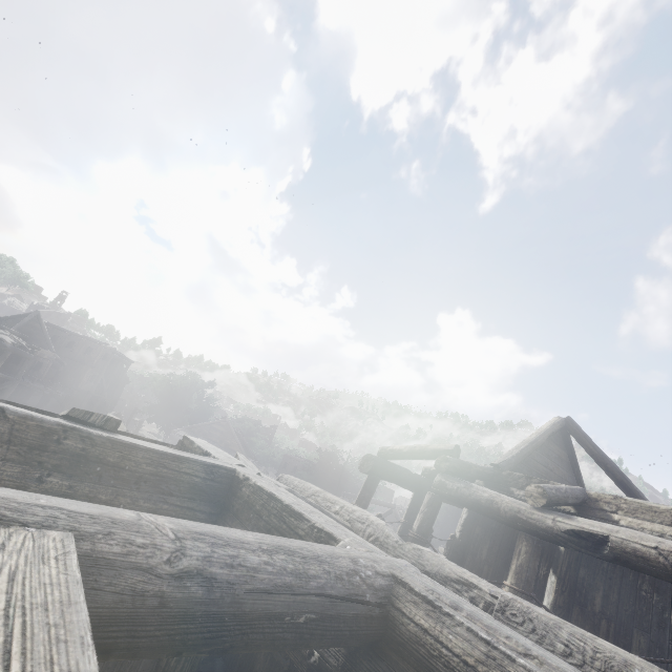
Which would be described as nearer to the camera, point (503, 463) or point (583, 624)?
point (583, 624)

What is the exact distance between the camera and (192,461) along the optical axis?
12.1 feet

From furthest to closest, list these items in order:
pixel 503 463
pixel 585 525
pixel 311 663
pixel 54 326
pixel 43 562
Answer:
pixel 54 326, pixel 503 463, pixel 585 525, pixel 311 663, pixel 43 562

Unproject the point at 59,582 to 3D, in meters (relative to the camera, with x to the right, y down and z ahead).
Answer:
(-0.68, 0.60, 0.82)

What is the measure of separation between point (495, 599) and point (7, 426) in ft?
15.6

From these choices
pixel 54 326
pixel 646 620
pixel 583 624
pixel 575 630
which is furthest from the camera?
pixel 54 326

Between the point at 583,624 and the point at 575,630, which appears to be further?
the point at 583,624

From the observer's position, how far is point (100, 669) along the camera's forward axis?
10.3ft

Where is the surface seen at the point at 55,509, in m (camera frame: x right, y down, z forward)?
(-0.92, 0.57, 1.11)

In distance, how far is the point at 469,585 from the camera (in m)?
3.60

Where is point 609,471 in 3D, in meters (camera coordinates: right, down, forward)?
(9.87, 4.91, 12.12)

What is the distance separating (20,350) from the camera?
28797 millimetres

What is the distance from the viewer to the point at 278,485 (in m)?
4.21

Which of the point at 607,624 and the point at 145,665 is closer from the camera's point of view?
the point at 145,665

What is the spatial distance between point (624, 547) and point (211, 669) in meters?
6.88

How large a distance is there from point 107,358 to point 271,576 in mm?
49083

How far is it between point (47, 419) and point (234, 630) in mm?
2651

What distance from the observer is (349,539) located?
2.49 metres

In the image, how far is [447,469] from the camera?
825 cm

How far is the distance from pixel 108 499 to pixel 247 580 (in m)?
2.50

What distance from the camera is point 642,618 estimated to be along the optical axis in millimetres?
6293

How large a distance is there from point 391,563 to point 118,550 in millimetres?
1705

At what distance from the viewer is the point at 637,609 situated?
251 inches
